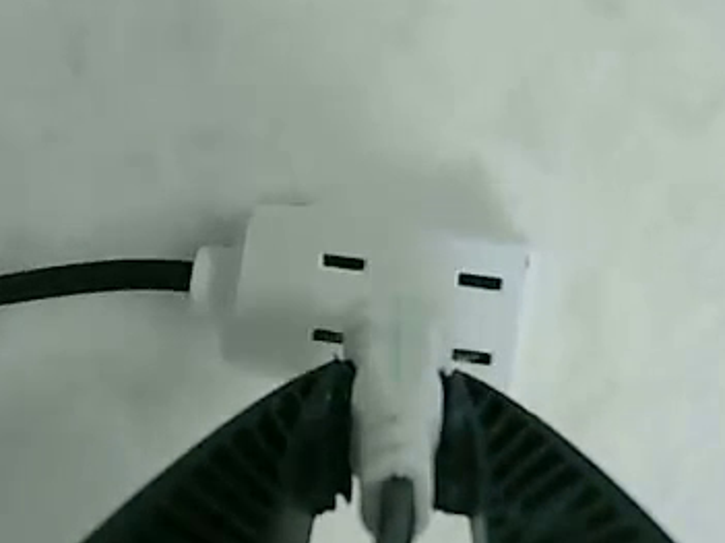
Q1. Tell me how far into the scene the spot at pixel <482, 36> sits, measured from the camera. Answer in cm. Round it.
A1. It's about 17 cm away.

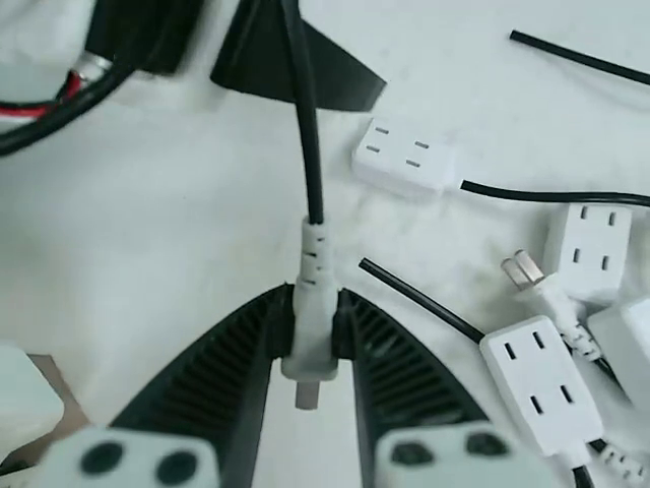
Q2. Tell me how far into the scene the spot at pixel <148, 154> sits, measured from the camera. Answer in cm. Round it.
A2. It's about 26 cm away.

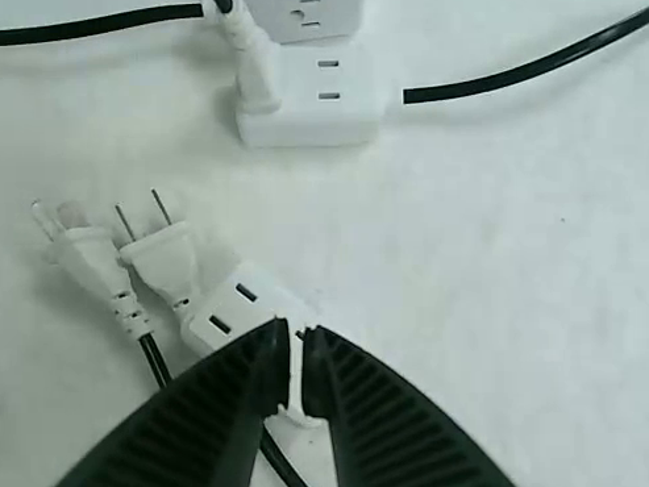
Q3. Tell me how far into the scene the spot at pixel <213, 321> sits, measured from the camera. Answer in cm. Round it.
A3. It's about 17 cm away.

